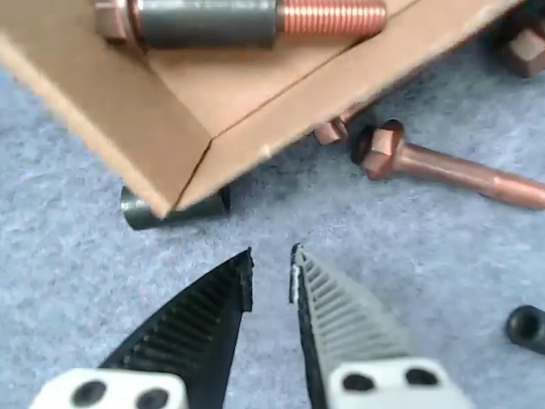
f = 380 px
Camera-to-box wall at (118, 93) range?

Roughly 0.094 m

What's the depth to pixel (48, 33)?

Roughly 0.081 m

What's the range from the camera to pixel (451, 314)?

Roughly 0.167 m

What is the distance between the camera and pixel (176, 269)?

Roughly 0.159 m

Work out how far pixel (83, 189) is from the camera's viewpoint.

Roughly 0.143 m

Distance from camera to pixel (124, 360): does it exceed 0.2 m?

No

Which is further off, pixel (80, 391) or pixel (464, 137)?

Pixel (464, 137)

need distance pixel (48, 33) to the box wall at (118, 93)

Roughly 0.019 m

